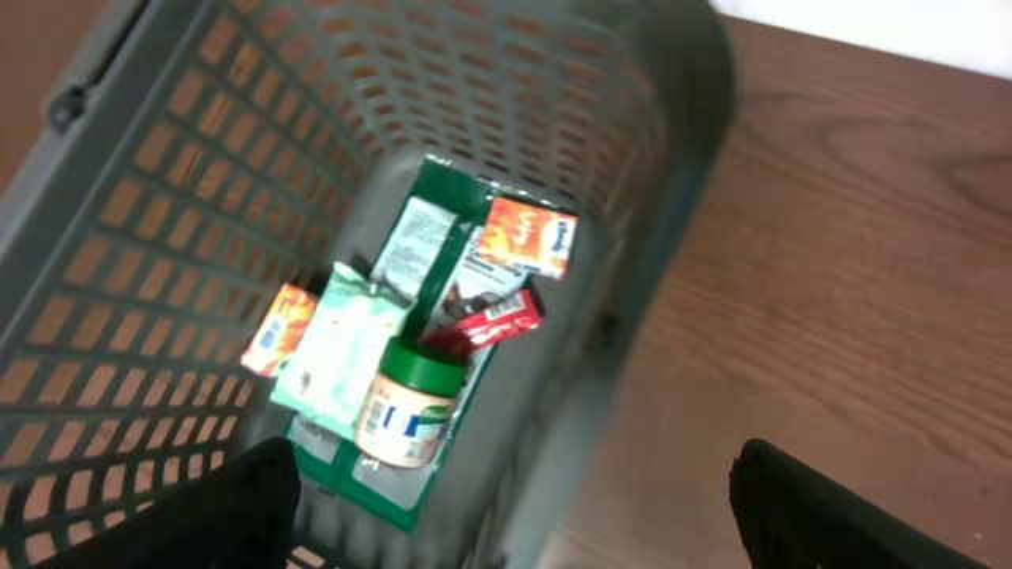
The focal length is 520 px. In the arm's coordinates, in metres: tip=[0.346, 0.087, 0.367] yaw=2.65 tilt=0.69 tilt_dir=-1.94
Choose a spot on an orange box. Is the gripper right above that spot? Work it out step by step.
Orange box: at (525, 242)
Going straight down, the gripper lands at: (549, 417)
Offset right in the picture ≈ -0.018 m
Offset up in the picture ≈ 0.144 m
Picture right, in the arm's axes = (cos(yaw), sin(yaw)) = (cos(2.65), sin(2.65)) = (-0.882, 0.472)
Picture up, in the arm's axes = (-sin(yaw), cos(yaw)) = (-0.472, -0.882)
Move = offset right × picture right + offset up × picture up = -0.018 × (-0.882, 0.472) + 0.144 × (-0.472, -0.882) = (-0.052, -0.136) m
New position = tip + move = (0.346, 0.087) + (-0.052, -0.136) = (0.294, -0.049) m
Distance to move = √((-0.052)² + (-0.136)²) = 0.146 m
Lined up (within 0.02 m)? 0.146 ≥ 0.02, so no
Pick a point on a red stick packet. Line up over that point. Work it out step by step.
Red stick packet: at (511, 316)
Going straight down, the gripper lands at: (549, 417)
Offset right in the picture ≈ -0.030 m
Offset up in the picture ≈ 0.082 m
Picture right, in the arm's axes = (cos(yaw), sin(yaw)) = (cos(2.65), sin(2.65)) = (-0.882, 0.472)
Picture up, in the arm's axes = (-sin(yaw), cos(yaw)) = (-0.472, -0.882)
Move = offset right × picture right + offset up × picture up = -0.030 × (-0.882, 0.472) + 0.082 × (-0.472, -0.882) = (-0.012, -0.086) m
New position = tip + move = (0.346, 0.087) + (-0.012, -0.086) = (0.334, 0.001) m
Distance to move = √((-0.012)² + (-0.086)²) = 0.087 m
Already lined up (within 0.02 m)? 0.087 ≥ 0.02, so no
